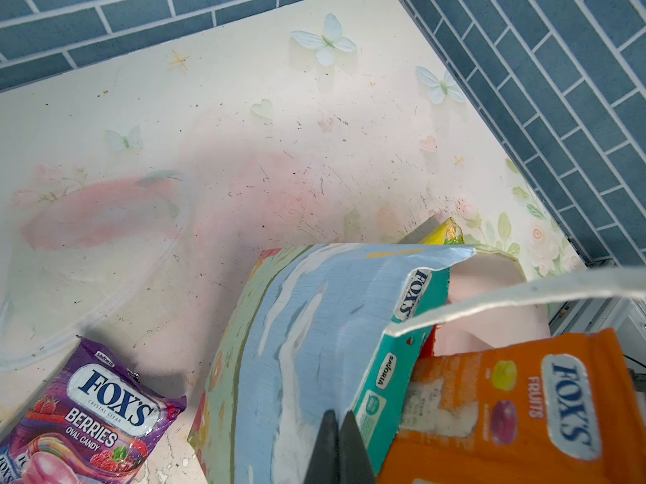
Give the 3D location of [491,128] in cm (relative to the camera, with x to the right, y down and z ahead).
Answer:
(37.9, -23.6, 60.3)

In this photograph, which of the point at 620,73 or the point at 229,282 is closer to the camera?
the point at 229,282

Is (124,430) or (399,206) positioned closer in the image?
(124,430)

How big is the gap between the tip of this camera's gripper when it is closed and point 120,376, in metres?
0.316

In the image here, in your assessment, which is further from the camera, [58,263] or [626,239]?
[626,239]

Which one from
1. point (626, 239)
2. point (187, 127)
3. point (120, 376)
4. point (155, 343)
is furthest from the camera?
point (626, 239)

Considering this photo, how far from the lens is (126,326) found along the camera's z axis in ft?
1.070

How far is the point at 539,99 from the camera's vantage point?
508 mm

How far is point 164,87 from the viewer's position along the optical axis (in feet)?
1.360

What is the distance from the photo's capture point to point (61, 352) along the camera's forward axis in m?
0.307

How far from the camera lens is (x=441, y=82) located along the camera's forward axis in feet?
1.784

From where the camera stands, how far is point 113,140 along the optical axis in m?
0.381

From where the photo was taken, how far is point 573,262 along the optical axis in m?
0.509

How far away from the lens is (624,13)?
1.271 ft

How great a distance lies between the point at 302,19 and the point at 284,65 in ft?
0.342

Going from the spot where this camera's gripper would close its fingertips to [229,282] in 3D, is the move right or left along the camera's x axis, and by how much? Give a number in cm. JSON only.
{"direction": "left", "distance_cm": 12.7}

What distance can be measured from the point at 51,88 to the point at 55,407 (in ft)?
1.194

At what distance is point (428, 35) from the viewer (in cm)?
62.2

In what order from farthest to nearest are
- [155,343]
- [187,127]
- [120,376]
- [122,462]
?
[187,127] → [155,343] → [120,376] → [122,462]

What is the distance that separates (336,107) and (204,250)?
303 millimetres

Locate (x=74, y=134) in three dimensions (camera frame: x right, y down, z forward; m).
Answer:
(-0.314, -0.127, 0.372)

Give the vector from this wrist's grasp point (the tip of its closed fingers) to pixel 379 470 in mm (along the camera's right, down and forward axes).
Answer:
(26, 61, 49)

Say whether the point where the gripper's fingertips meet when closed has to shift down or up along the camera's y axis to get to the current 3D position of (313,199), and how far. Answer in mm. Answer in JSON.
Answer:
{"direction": "up", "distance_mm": 115}

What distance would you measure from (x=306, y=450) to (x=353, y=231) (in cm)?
33.5

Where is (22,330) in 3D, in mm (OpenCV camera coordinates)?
(-323, 90, 306)

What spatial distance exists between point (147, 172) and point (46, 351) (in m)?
0.221

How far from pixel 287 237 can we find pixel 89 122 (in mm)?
289
